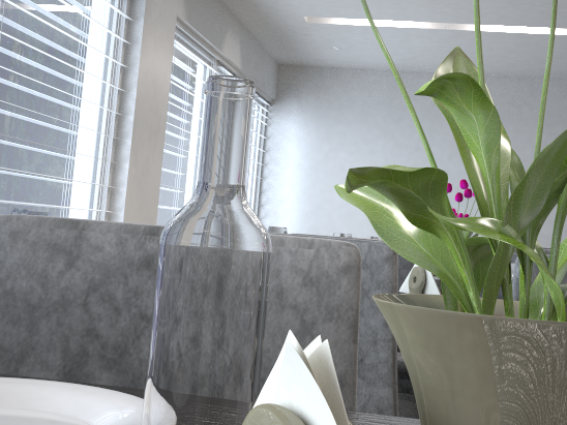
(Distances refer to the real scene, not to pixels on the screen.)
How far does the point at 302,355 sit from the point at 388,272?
1.21 m

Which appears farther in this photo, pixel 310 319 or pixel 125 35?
pixel 125 35

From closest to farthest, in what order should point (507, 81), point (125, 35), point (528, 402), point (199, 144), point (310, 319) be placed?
1. point (528, 402)
2. point (310, 319)
3. point (125, 35)
4. point (199, 144)
5. point (507, 81)

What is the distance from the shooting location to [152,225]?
2.99 feet

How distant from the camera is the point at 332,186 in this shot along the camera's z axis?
30.9 feet

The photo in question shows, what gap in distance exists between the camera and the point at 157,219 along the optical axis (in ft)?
21.2

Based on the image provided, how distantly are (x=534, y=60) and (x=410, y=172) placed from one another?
27.5 ft

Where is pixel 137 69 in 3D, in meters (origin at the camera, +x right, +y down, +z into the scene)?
(-0.85, -0.83, 5.32)

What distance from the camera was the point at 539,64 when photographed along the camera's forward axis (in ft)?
27.6

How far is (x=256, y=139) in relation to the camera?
9512 millimetres

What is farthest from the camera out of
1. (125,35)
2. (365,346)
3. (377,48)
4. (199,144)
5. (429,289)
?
(377,48)

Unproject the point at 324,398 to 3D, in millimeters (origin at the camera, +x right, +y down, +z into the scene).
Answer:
(12, 53, 268)

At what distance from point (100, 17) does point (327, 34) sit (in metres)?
3.16

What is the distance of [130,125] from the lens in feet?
17.4

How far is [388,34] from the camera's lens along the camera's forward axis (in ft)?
25.2

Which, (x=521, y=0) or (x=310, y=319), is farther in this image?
(x=521, y=0)

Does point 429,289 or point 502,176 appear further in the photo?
point 429,289

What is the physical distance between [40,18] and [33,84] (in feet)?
1.27

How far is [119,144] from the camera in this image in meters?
5.32

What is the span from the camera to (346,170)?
370 inches

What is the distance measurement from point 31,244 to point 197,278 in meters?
0.55

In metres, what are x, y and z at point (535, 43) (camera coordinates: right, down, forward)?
(2.13, -1.42, 7.56)

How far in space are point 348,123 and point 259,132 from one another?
3.05 ft
